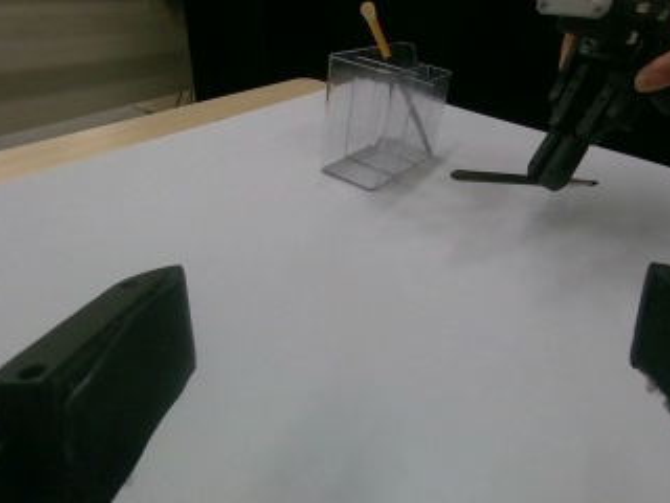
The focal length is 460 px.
**Question:** distance camera the spot at (7,441)
I need it in centimeters. Answer in a sentence.
**Answer:** Judging by eye, the spot at (7,441) is 6 cm from the camera.

**Question:** Give the depth of the spot at (549,263) relative to the camera. I need it in centimeters. Answer in a sentence.
**Answer:** The distance from the camera to the spot at (549,263) is 33 cm.

**Question:** Depth estimate for the spot at (183,170), please. I need it in centimeters. Answer in a sentence.
**Answer:** The distance between the lens and the spot at (183,170) is 39 cm.

**Question:** Find the depth of the spot at (394,214). I need it in centimeters. Answer in a sentence.
**Answer:** The distance between the lens and the spot at (394,214) is 37 cm.

